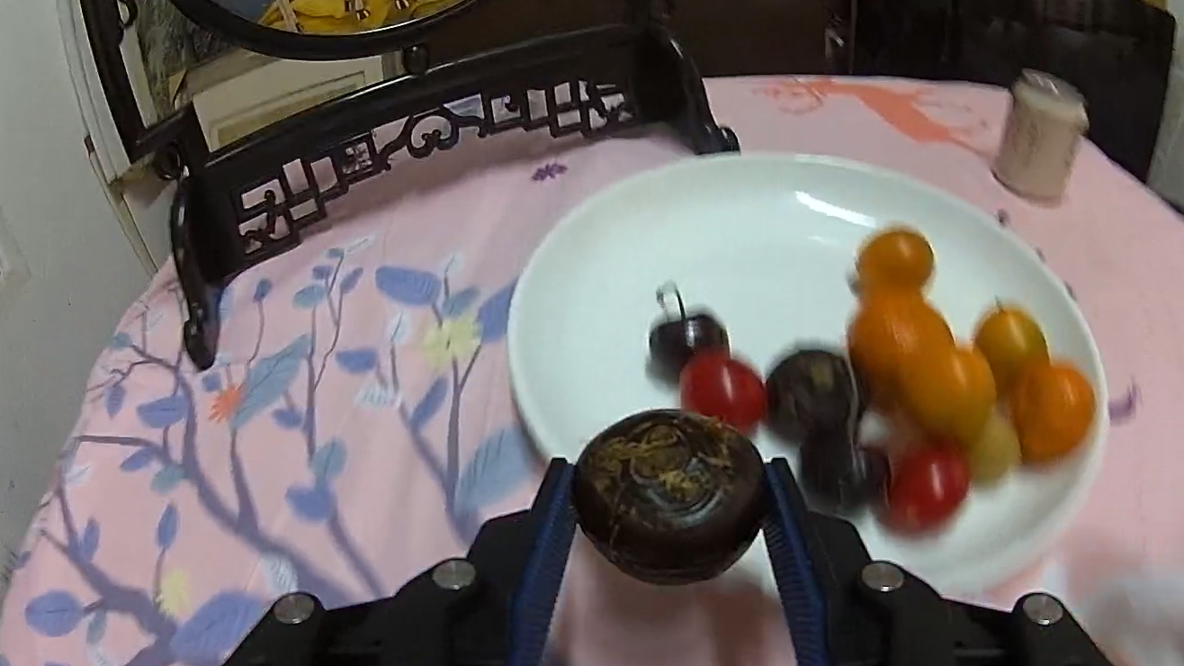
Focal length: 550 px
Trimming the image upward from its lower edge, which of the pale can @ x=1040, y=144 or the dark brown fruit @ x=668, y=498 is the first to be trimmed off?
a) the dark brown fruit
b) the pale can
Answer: a
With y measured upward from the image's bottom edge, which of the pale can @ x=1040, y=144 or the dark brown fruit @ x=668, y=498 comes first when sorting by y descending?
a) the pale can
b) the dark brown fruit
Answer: a
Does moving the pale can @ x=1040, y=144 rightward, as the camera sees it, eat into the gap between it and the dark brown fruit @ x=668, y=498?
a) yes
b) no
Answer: b
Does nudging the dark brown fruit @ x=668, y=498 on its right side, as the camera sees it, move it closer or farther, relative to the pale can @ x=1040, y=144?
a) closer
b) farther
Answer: b
